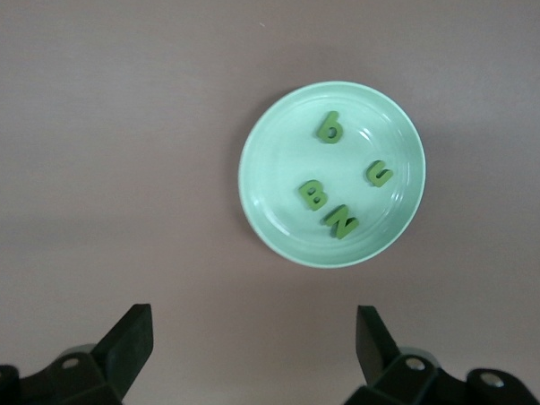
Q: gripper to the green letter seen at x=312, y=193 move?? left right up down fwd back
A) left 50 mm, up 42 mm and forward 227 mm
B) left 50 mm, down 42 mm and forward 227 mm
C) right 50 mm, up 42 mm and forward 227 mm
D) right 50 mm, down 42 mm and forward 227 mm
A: C
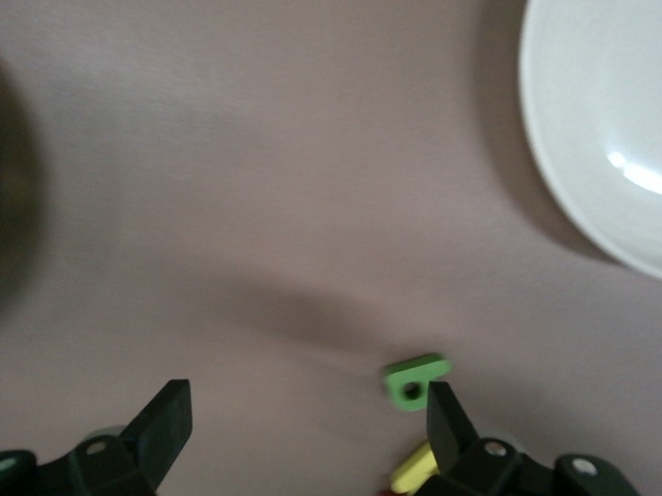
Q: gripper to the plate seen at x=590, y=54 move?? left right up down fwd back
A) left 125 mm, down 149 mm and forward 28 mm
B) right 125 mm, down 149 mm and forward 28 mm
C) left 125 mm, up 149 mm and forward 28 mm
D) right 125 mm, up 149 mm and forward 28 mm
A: D
